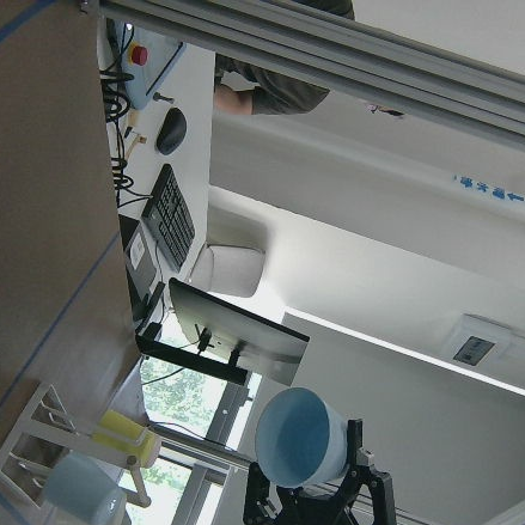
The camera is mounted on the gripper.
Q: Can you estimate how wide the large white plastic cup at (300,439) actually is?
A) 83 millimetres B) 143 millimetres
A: A)
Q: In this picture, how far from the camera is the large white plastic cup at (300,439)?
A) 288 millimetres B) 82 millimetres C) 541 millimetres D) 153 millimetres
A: C)
